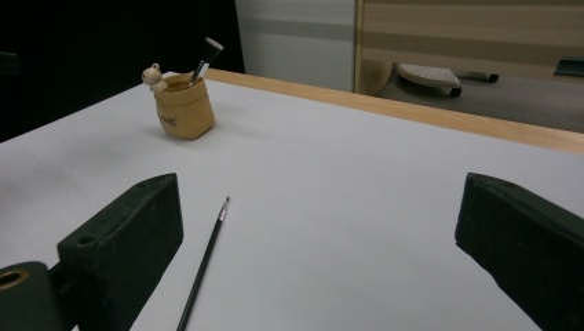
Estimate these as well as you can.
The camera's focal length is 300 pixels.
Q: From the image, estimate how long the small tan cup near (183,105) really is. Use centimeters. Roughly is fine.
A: 10 cm.
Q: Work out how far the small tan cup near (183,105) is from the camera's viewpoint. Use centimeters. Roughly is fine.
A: 42 cm.
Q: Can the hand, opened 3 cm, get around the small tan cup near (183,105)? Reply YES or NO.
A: NO.
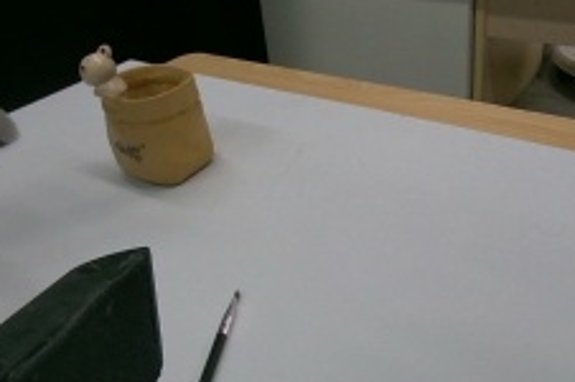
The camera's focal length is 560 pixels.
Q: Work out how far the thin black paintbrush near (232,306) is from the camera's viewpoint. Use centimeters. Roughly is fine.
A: 33 cm.
